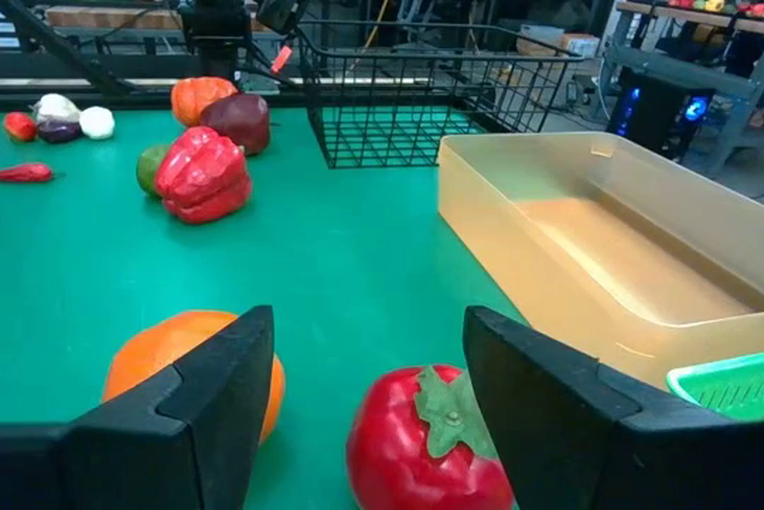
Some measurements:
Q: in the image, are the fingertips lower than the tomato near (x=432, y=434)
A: No.
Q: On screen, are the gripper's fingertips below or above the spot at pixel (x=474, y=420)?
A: The gripper's fingertips appear above the spot at pixel (x=474, y=420) in the 2D image.
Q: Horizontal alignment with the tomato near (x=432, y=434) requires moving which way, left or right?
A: Right for the tomato near (x=432, y=434).
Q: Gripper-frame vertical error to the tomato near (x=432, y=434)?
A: It's 5.9 cm down.
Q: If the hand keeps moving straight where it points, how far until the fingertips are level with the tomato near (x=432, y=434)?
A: 3.1 cm along the approach axis.
